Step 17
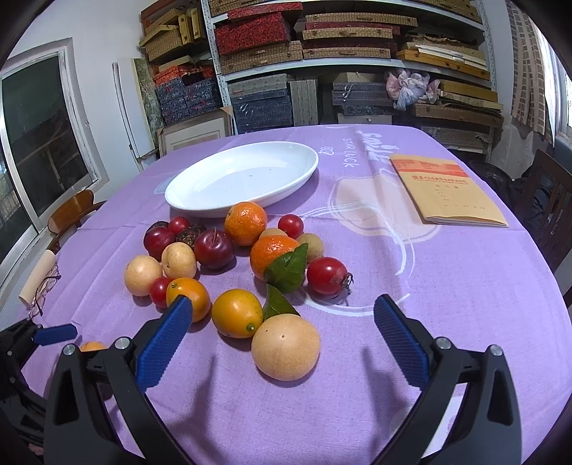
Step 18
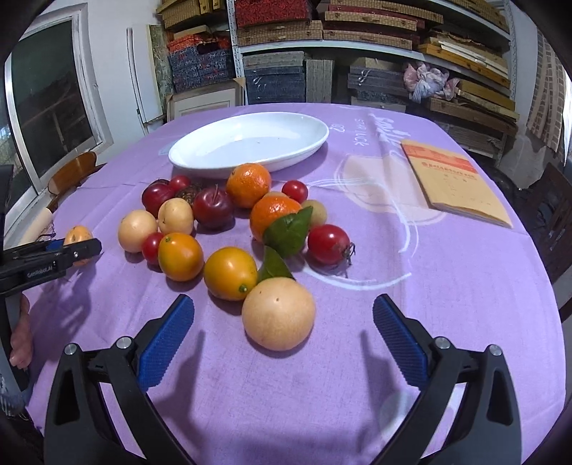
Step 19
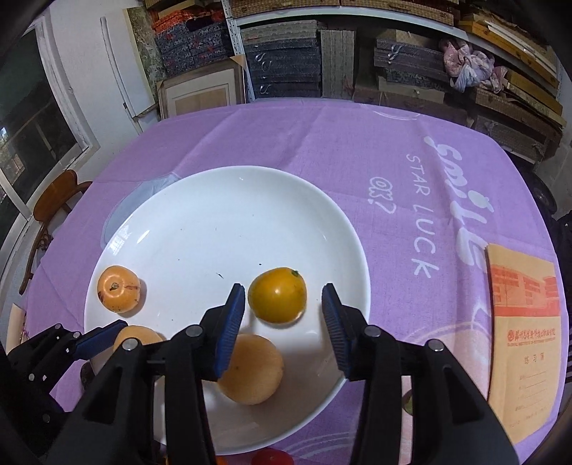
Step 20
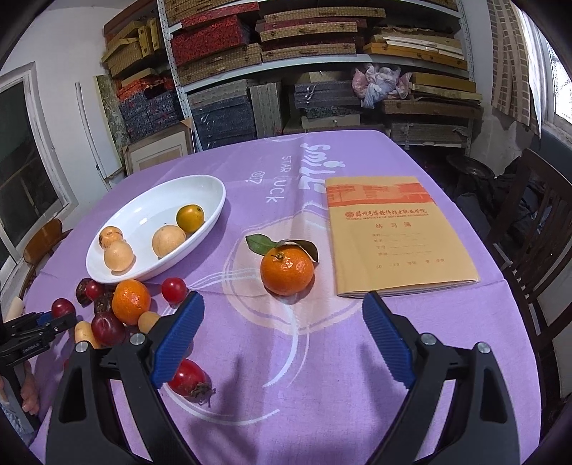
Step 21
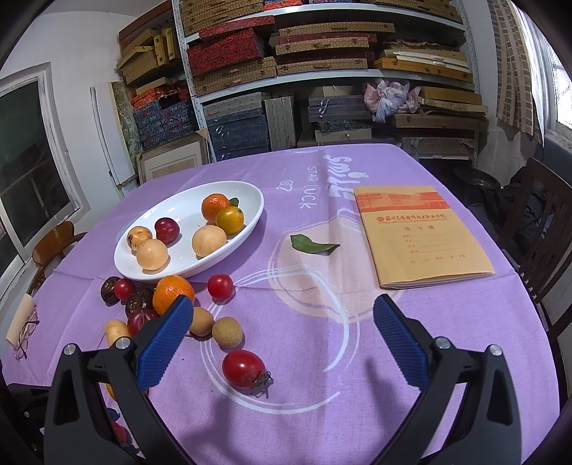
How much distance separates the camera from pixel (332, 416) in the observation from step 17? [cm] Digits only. 10.1
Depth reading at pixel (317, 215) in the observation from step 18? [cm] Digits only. 18.9
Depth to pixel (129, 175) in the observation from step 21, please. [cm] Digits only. 135.4
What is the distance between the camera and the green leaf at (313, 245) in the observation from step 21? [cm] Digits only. 26.1
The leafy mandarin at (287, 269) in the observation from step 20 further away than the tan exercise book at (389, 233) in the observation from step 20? no
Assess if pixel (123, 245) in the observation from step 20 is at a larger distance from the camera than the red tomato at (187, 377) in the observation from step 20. yes
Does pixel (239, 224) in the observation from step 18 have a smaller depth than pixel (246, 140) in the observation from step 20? yes
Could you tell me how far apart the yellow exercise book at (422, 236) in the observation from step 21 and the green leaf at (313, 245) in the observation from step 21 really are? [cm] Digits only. 13.9
